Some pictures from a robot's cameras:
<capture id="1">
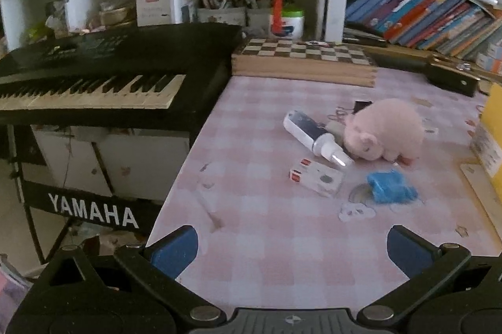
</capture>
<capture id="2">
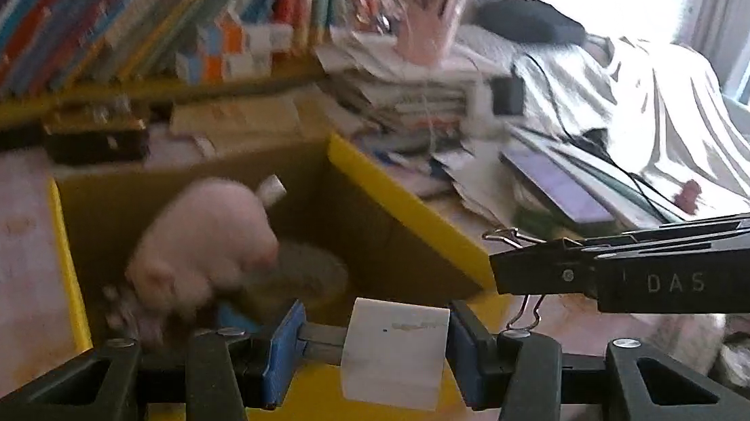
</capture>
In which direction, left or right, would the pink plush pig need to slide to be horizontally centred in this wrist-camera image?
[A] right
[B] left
A
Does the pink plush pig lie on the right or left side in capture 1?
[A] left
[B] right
B
